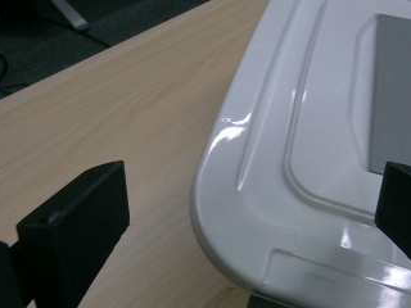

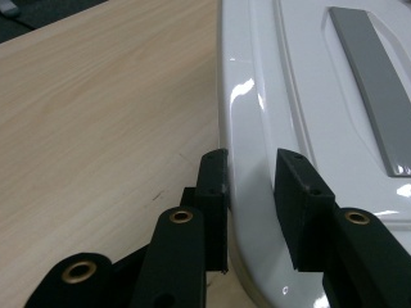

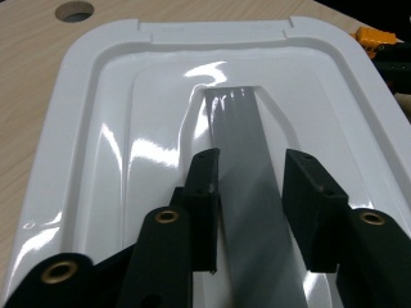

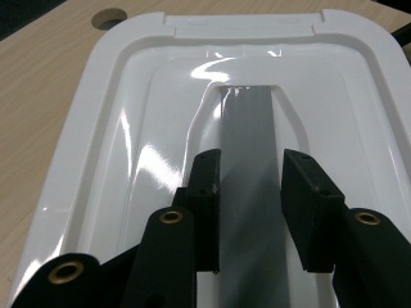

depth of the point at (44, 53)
38.3 cm
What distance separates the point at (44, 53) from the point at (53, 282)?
40.8 cm
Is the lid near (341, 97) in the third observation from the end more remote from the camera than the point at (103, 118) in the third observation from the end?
nope
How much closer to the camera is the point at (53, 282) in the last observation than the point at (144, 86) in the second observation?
25.5 cm
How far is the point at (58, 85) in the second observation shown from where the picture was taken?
30.3 cm
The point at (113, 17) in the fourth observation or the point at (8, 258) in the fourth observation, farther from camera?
the point at (113, 17) in the fourth observation
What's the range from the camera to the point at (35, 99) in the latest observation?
34.1 cm
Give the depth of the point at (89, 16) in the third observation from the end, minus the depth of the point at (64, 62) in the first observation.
-101.4 cm
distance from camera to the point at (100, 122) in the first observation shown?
30.9 cm
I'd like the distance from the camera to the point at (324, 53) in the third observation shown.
17.0 cm
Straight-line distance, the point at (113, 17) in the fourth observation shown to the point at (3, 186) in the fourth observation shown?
27.3 cm
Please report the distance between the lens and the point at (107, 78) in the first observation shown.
34.5 cm
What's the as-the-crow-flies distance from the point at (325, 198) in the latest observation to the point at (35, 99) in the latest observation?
36.3 cm
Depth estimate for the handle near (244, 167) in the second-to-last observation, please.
12.0 cm
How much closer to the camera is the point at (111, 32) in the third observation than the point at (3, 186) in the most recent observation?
11.7 cm
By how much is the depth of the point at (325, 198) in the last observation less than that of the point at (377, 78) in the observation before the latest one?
8.1 cm
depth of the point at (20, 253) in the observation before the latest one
9.1 cm
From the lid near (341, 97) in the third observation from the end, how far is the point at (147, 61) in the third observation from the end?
23.5 cm
